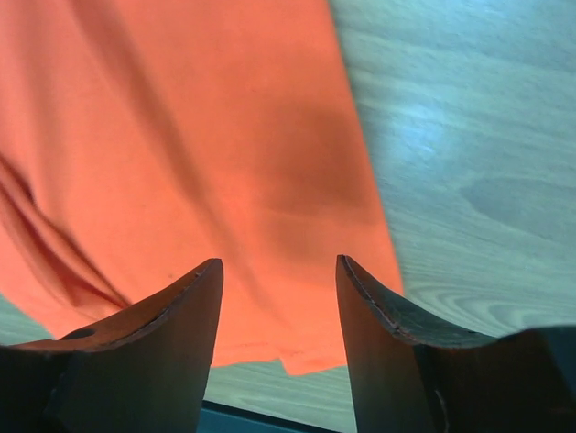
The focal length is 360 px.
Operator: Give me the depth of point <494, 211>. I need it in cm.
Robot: Somewhere near 16.5 cm.
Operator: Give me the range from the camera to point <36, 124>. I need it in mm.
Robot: 156 mm from the camera.
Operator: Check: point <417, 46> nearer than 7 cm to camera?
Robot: No
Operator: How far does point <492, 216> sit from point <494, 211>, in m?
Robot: Approximately 0.003 m.
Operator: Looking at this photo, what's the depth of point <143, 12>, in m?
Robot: Depth: 0.126 m.
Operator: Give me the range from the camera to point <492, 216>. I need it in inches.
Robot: Approximately 6.6 in.
